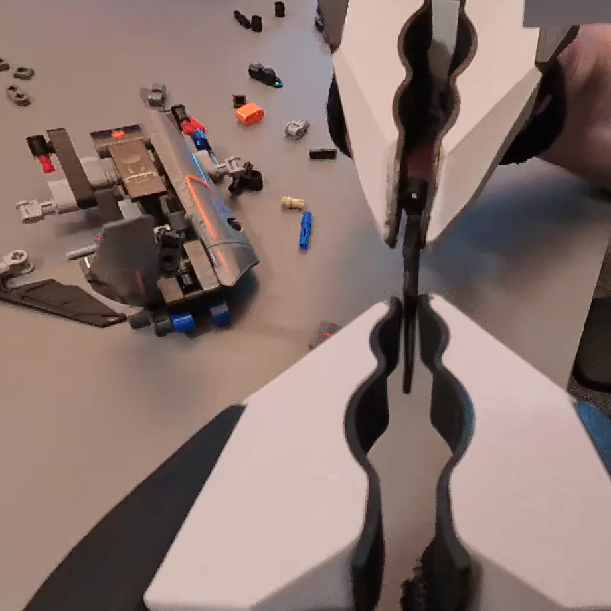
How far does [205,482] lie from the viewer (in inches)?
3.21

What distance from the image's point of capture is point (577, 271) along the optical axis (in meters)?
0.29

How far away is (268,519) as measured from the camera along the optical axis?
0.07 meters

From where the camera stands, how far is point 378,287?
0.28 meters

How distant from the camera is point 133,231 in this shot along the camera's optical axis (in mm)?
163

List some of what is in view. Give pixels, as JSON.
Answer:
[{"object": "thin lego rod", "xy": [408, 305]}, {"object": "half-built lego model", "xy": [161, 202]}]

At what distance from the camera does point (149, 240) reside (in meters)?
0.17

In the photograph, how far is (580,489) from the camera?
2.72 inches

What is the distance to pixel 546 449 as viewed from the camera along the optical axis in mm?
77

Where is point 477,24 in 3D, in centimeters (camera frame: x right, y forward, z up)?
(5.5, 16.6, 8.5)
